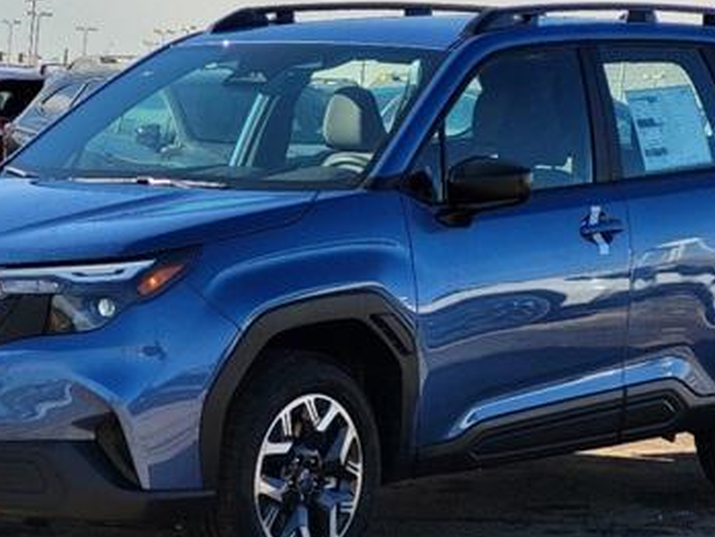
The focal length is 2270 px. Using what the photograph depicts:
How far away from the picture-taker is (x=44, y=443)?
6405 mm

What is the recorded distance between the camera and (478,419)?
7.56 meters

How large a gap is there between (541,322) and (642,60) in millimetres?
1386

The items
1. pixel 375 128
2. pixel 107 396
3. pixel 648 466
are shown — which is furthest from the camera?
pixel 648 466

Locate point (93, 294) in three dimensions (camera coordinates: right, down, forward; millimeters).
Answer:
(-757, 73, 6491)

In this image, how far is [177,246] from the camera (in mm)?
6636

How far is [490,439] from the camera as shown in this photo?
25.0ft

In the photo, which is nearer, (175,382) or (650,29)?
(175,382)

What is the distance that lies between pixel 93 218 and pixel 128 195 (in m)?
0.38

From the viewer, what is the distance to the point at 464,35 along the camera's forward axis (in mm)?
7943

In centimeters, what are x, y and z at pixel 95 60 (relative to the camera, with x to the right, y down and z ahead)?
(-243, -193, 2105)

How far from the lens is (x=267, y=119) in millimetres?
7795

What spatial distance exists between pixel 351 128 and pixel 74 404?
65.1 inches

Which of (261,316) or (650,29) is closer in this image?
(261,316)

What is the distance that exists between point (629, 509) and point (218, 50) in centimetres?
241

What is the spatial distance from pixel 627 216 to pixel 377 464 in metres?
1.54

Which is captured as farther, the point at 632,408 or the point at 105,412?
the point at 632,408

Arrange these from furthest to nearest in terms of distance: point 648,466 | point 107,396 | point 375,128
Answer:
point 648,466, point 375,128, point 107,396

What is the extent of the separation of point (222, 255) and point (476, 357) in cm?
117

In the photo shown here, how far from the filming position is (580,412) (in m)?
7.99

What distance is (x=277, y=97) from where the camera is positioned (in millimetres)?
7864

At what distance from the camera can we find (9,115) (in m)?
20.8

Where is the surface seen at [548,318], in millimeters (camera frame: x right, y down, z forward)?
(650, 171, 7774)
